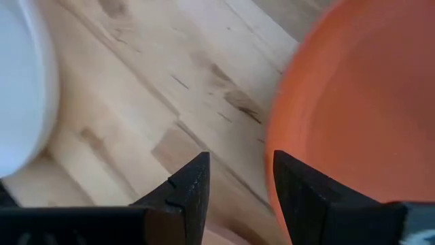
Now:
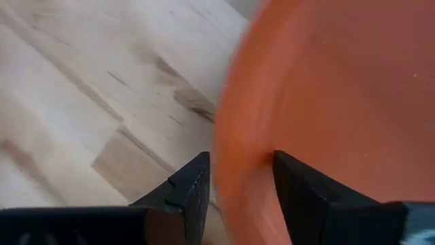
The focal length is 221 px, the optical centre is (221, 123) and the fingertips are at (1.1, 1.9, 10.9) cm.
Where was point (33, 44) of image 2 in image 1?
[115, 52]
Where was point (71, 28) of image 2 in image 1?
[145, 39]
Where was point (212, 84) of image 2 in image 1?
[257, 88]
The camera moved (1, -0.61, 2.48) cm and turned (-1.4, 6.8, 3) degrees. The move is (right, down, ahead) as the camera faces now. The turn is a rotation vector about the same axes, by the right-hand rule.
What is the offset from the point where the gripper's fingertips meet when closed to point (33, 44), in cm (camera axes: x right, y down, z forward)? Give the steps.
Match in image 1: (115, 52)
Lens distortion: small
With the camera's turn undone = (115, 52) rotated by (1.4, -6.8, -3) degrees = (75, 48)
Parallax in x = 75 - 33 = 42 px
Pixels from centre = 75 - 221 = -146 px
Depth = (focal length * move right - pixels from centre * move ahead) / parallax = (221 * 1 - (-146) * 2.48) / 42 = (221 - (-362.08)) / 42 = 583.08 / 42 = 13.9 cm
Right of the camera ≈ -12.0 cm
Down from the camera ≈ -5.0 cm
Offset = (right, down, depth) - fingertips = (-12.0, -5.0, 13.9) - (1.1, 1.9, 10.9) = (-13.1, -6.9, 3.0) cm
Between the fingers? no
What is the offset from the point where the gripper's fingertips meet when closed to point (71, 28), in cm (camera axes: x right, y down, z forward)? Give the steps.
Match in image 1: (145, 39)
Lens distortion: small
With the camera's turn undone = (145, 39) rotated by (1.4, -6.8, -3) degrees = (109, 33)
Parallax in x = 109 - 71 = 38 px
Pixels from centre = 109 - 221 = -112 px
Depth = (focal length * move right - pixels from centre * move ahead) / parallax = (221 * 1 - (-112) * 2.48) / 38 = (221 - (-277.76)) / 38 = 498.76 / 38 = 13.1 cm
Right of the camera = (x - centre x) * depth / focal length = (71 - 221) * 13.1 / 221 = -8.9 cm
Down from the camera = (y - centre y) * depth / focal length = (28 - 123) * 13.1 / 221 = -5.6 cm
Offset = (right, down, depth) - fingertips = (-8.9, -5.6, 13.1) - (1.1, 1.9, 10.9) = (-10.0, -7.5, 2.2) cm
Between the fingers? no
